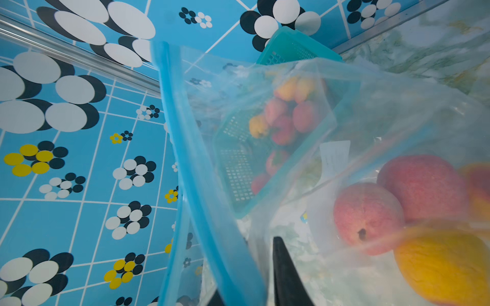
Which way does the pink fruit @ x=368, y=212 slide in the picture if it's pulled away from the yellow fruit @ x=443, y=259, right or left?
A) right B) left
B)
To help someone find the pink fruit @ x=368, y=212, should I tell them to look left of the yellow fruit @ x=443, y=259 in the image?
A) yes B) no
A)
